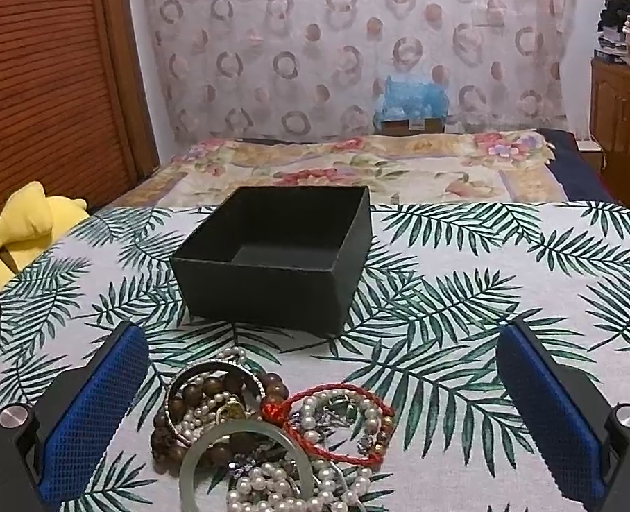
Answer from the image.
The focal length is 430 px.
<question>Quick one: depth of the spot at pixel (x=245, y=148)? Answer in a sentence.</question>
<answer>In this image, the depth of the spot at pixel (x=245, y=148) is roughly 1.57 metres.</answer>
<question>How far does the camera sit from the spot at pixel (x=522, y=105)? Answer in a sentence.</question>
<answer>The spot at pixel (x=522, y=105) sits 1.88 metres from the camera.</answer>
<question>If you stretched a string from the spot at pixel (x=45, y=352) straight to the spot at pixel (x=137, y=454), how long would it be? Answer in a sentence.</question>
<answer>From the spot at pixel (x=45, y=352) to the spot at pixel (x=137, y=454) it is 0.15 metres.</answer>
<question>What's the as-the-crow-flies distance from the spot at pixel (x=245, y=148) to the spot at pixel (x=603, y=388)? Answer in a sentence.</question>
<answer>The 3D distance between the spot at pixel (x=245, y=148) and the spot at pixel (x=603, y=388) comes to 1.51 metres.</answer>
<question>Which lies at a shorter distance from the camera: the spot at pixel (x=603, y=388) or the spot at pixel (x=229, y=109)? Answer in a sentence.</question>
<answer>The spot at pixel (x=603, y=388) and the spot at pixel (x=229, y=109) differ in depth, and the closer of them is the spot at pixel (x=603, y=388).</answer>
